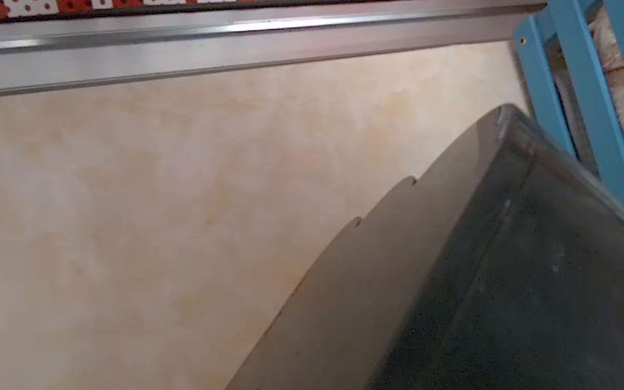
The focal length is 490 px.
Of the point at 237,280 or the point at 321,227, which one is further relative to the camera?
the point at 321,227

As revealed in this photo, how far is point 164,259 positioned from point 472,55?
25.8 centimetres

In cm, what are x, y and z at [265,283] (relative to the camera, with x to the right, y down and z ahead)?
(-2.5, 4.6, 27.7)

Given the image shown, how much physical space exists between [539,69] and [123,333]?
0.32 meters

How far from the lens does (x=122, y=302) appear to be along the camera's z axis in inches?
10.00

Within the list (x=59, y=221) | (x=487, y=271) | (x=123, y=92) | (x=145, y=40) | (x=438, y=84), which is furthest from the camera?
(x=438, y=84)

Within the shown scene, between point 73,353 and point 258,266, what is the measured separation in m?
0.10

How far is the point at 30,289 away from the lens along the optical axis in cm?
24.5

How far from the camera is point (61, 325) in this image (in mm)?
244

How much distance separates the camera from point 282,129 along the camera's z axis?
30.6 cm

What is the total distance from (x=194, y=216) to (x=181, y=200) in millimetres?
11

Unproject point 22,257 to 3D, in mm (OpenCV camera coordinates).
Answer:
(-140, 29, 248)

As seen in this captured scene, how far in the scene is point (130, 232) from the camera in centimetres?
26.5

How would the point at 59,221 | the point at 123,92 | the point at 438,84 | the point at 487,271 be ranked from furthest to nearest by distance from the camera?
the point at 438,84
the point at 123,92
the point at 59,221
the point at 487,271

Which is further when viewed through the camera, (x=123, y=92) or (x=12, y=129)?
(x=123, y=92)

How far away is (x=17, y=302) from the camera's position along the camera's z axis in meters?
0.24

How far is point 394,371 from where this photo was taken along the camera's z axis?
0.09 m

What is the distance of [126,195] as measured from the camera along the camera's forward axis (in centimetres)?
26.9

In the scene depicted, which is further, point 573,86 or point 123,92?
point 573,86

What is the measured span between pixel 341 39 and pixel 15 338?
261 millimetres

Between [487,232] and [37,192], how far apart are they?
23.5 centimetres

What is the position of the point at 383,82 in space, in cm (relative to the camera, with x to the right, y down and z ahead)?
(5.0, -7.2, 33.7)

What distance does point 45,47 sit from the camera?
0.979 ft
